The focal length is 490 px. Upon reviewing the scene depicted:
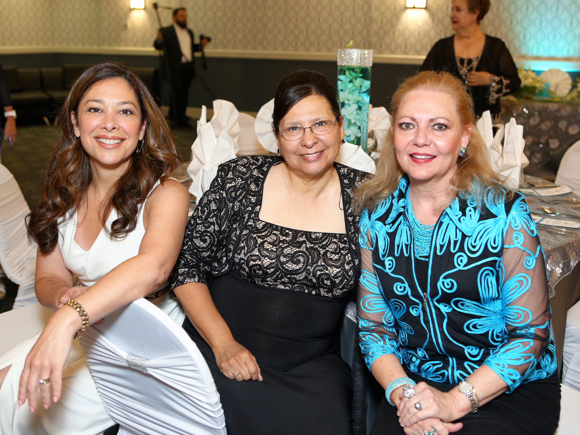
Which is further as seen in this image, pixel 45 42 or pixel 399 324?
pixel 45 42

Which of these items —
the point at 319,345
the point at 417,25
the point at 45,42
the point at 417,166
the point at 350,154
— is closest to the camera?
the point at 417,166

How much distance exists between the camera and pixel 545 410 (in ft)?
4.41

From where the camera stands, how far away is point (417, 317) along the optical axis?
1455 mm

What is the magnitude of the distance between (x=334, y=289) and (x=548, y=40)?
22.6 ft

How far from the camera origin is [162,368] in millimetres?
1055

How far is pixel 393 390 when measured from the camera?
4.55 ft

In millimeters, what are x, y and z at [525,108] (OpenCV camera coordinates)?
(2495, -1155, 5143)

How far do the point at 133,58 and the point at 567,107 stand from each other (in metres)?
7.82

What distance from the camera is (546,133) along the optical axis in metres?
5.12

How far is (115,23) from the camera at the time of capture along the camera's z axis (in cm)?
966

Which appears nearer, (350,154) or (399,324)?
(399,324)

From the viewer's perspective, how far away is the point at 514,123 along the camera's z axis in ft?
7.69

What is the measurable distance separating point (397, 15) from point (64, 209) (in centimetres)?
723

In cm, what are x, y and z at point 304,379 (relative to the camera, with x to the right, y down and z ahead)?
(5, 51, 154)

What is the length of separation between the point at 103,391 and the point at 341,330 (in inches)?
33.1

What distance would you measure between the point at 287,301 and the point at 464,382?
2.00ft

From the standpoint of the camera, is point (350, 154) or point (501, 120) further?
point (501, 120)

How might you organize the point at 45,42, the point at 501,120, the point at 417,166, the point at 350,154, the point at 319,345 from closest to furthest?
the point at 417,166, the point at 319,345, the point at 350,154, the point at 501,120, the point at 45,42

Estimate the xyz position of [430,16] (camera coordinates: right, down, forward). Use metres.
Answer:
(2.17, -3.10, 7.52)

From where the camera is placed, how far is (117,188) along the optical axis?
168cm

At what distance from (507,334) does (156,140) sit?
4.26ft

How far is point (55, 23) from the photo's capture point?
9.60m
